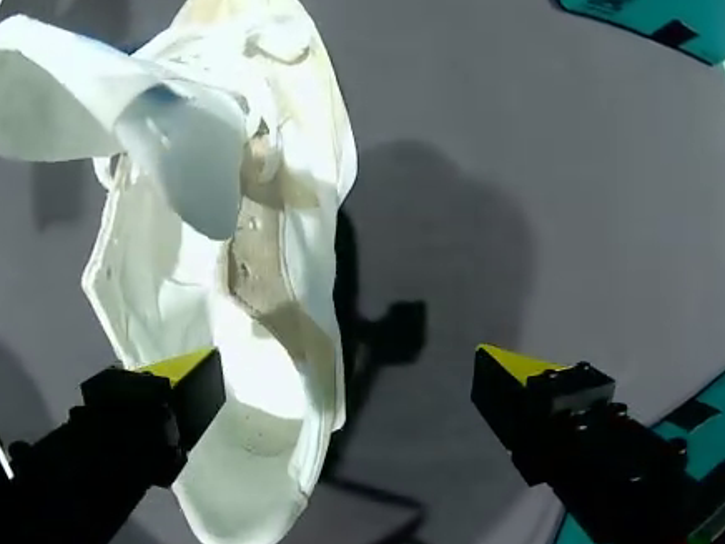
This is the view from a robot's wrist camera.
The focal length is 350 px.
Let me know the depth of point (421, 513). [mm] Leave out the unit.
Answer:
229
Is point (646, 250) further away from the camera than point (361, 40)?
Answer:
yes
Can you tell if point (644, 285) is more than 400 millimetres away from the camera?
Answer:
no
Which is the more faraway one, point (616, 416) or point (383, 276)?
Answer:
point (383, 276)
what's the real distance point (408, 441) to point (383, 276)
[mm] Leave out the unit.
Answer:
116
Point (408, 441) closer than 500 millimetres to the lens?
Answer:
yes
